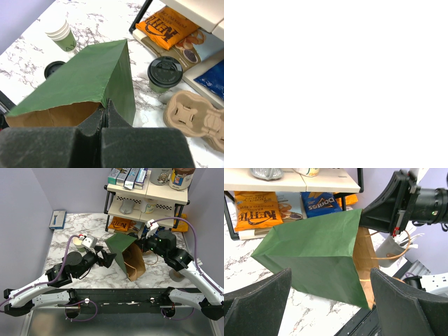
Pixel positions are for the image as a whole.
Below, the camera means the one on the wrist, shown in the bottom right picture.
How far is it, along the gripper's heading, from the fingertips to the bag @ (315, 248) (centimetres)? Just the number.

9.0

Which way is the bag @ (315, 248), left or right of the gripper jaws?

left

